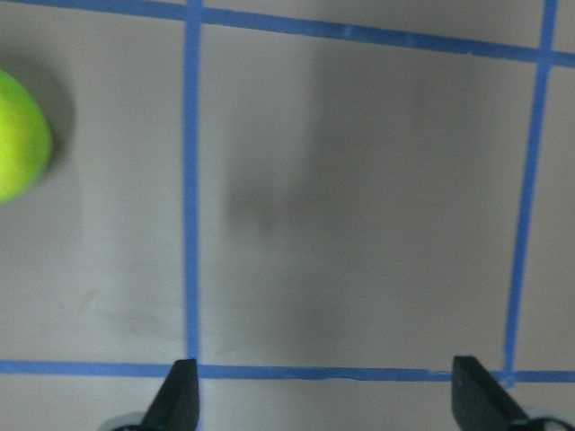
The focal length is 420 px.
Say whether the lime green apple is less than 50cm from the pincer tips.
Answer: Yes
